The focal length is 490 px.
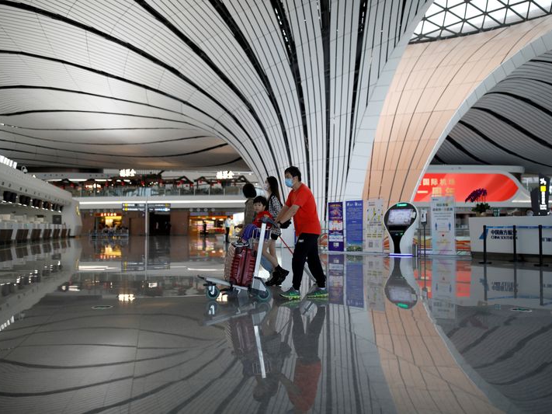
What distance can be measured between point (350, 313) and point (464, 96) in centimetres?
1838

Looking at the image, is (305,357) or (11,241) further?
(11,241)

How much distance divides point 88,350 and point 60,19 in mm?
16673

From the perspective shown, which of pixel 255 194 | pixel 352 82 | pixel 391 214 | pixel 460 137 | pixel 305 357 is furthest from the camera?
pixel 460 137

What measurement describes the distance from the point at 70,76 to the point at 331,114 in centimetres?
1198

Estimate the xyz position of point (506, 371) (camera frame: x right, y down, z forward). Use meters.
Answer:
(1.21, 0.86, 2.54)

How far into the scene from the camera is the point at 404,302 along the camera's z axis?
5.01 metres

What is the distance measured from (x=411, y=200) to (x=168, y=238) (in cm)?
2316

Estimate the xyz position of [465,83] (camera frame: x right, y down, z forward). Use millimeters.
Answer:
(8040, -5239, 20581)

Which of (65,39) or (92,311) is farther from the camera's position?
(65,39)

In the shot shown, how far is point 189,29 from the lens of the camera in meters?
16.6

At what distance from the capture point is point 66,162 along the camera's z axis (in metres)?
47.0

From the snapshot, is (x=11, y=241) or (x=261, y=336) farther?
(x=11, y=241)

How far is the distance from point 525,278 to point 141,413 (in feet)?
23.9

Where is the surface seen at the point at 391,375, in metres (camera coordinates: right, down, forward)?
(0.59, 0.86, 2.49)

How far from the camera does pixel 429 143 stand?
2082 centimetres

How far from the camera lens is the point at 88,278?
24.3 feet

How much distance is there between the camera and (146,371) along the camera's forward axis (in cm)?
259

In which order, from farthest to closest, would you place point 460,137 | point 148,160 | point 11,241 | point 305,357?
point 148,160, point 460,137, point 11,241, point 305,357

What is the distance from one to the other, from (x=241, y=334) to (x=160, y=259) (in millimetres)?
9016

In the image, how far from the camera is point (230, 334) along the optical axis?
11.6ft

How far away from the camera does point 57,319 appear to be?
13.4 ft

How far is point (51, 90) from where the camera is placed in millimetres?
24569
